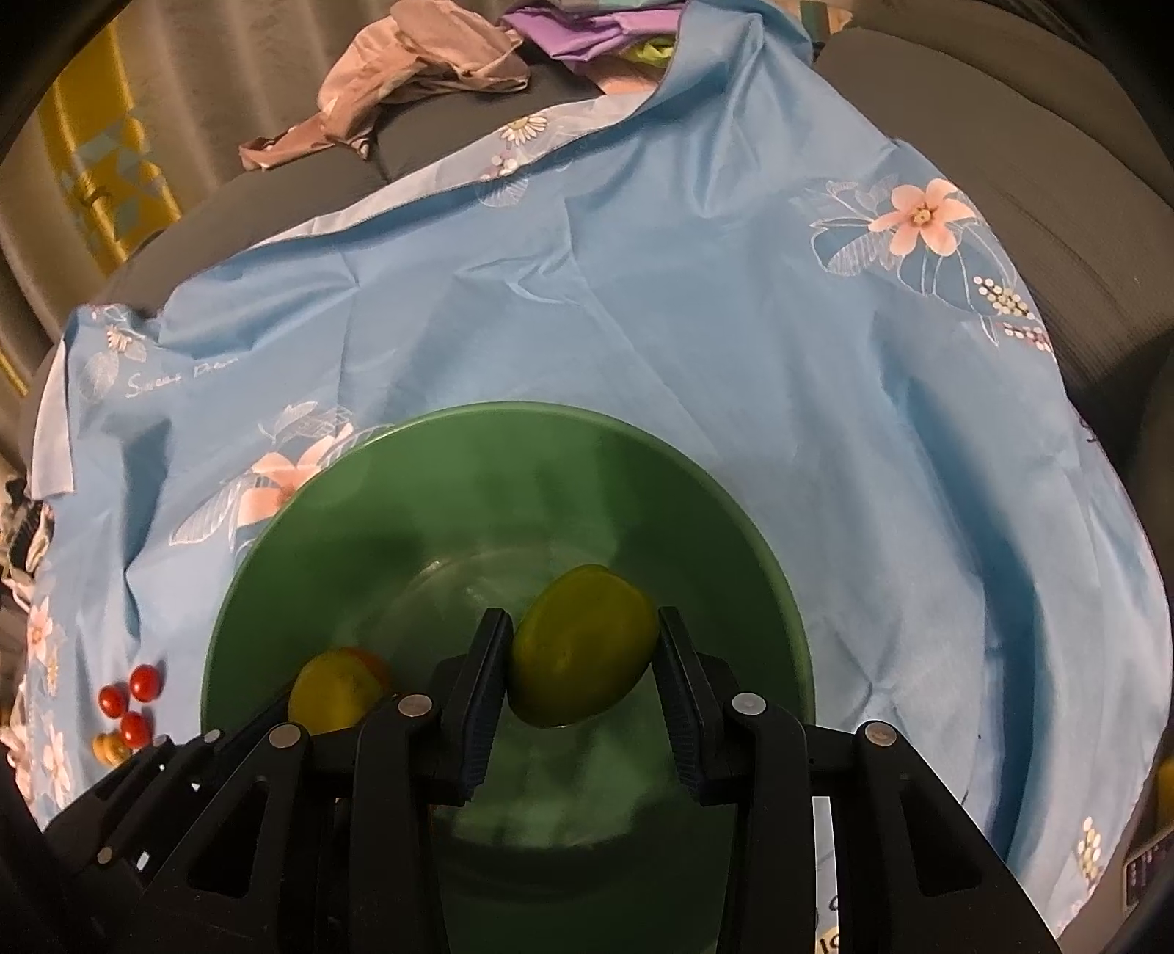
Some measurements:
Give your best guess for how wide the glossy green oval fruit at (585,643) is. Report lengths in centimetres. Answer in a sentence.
The glossy green oval fruit at (585,643) has a width of 3.1 centimetres.

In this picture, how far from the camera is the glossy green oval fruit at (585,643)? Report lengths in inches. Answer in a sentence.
The camera sees the glossy green oval fruit at (585,643) at a depth of 3.8 inches.

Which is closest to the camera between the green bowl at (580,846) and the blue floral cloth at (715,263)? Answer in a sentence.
Comparing the green bowl at (580,846) and the blue floral cloth at (715,263), the smaller distance from the camera belongs to the green bowl.

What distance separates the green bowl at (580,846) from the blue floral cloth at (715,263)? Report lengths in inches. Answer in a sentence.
The green bowl at (580,846) and the blue floral cloth at (715,263) sit about 16.4 inches from each other.

